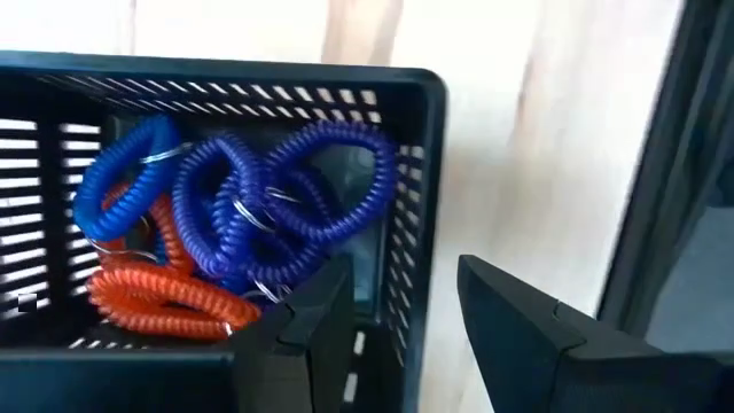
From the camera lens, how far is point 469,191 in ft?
0.517

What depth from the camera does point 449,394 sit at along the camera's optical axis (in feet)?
0.567

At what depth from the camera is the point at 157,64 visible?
10.8cm

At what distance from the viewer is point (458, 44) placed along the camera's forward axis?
149 mm

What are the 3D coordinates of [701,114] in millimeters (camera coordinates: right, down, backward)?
(128, -37, -142)

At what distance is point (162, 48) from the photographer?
0.162 meters

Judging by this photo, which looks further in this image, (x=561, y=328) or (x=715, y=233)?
(x=715, y=233)

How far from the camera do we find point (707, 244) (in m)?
0.151

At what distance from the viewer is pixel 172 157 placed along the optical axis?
0.480 feet

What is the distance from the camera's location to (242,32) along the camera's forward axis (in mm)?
157

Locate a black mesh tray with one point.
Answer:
(419, 172)

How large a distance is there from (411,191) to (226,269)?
73 mm

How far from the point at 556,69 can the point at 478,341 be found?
0.380 ft

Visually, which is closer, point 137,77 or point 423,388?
point 137,77

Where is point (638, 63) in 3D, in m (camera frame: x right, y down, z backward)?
(0.105, -0.057, -0.143)

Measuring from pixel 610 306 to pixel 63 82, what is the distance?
226 mm

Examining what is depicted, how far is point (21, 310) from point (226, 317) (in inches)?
3.04
